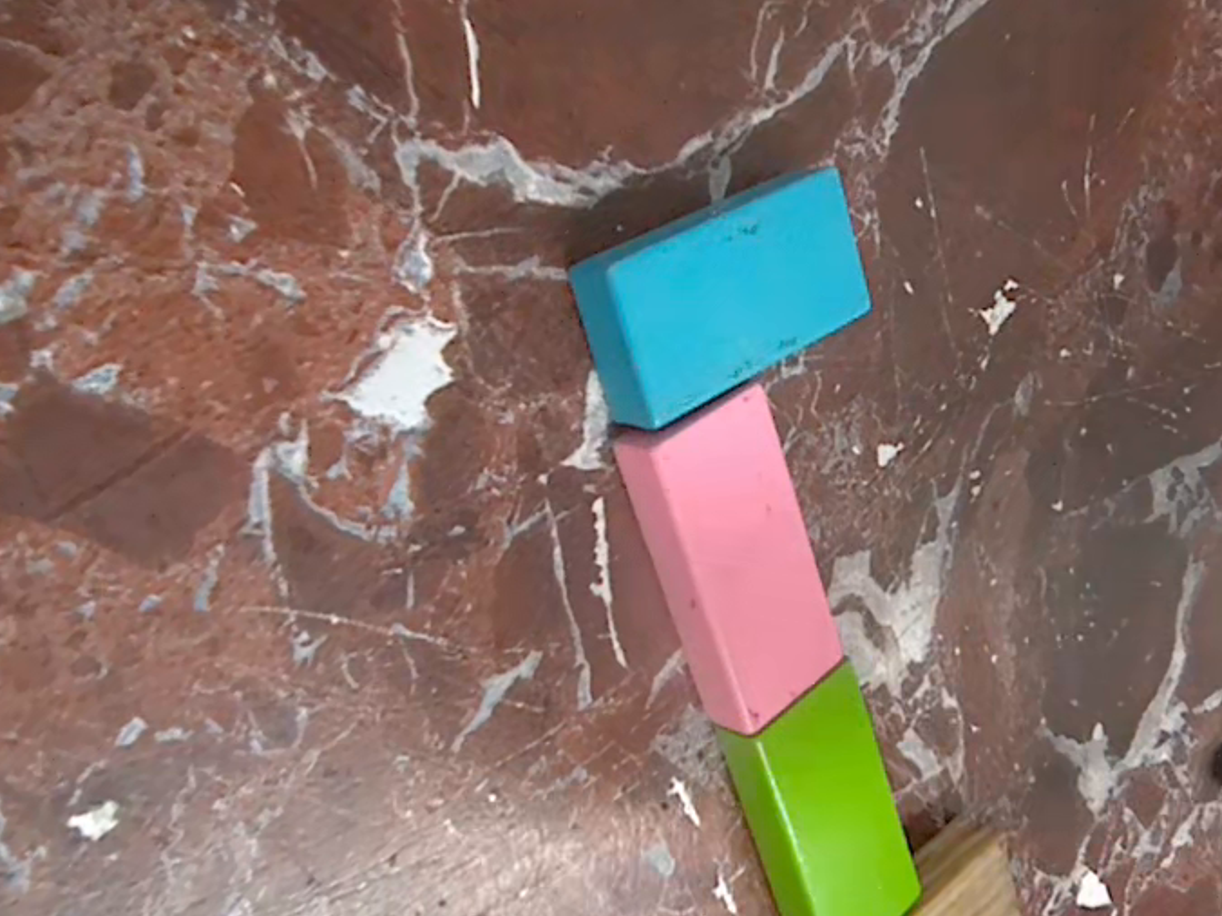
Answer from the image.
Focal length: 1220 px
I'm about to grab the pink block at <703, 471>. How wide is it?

3.2 centimetres

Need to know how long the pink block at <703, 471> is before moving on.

6.0 centimetres

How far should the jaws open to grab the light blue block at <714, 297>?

3.2 centimetres

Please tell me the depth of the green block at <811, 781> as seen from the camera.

25.3 centimetres

